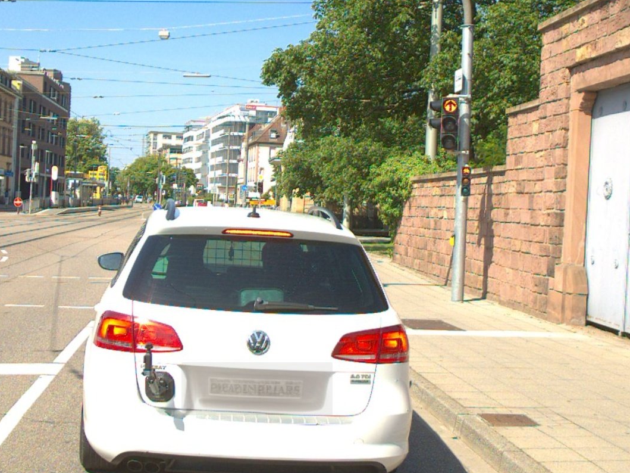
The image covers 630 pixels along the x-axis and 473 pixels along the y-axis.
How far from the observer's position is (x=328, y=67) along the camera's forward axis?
26.2 meters

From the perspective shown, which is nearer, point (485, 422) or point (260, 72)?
point (485, 422)

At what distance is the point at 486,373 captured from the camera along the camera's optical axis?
8580 millimetres

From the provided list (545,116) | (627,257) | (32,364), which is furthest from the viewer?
(545,116)

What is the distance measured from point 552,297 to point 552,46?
330cm

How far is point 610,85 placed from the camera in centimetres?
1225

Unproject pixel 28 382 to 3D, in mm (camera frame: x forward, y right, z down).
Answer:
(7564, -2289, 1110)

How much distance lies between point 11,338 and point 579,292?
283 inches

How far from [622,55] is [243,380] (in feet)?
27.6

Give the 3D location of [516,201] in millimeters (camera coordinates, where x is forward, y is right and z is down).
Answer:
(15009, 3065, -520)

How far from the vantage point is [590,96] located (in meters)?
12.6

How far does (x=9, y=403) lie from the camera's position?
669cm

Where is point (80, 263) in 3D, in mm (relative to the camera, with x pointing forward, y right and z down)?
(21109, -5226, 581)

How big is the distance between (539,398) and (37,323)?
19.9 ft

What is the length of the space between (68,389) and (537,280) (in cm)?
823

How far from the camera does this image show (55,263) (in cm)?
2076

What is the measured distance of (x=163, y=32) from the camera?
138 feet

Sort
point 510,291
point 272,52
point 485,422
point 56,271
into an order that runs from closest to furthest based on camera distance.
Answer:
point 485,422, point 510,291, point 56,271, point 272,52

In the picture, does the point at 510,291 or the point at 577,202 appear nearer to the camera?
the point at 577,202

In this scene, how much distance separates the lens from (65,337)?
10.0 metres

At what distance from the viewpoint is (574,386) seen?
7.91 metres

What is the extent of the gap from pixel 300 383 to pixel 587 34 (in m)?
9.09

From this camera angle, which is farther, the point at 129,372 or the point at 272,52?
the point at 272,52
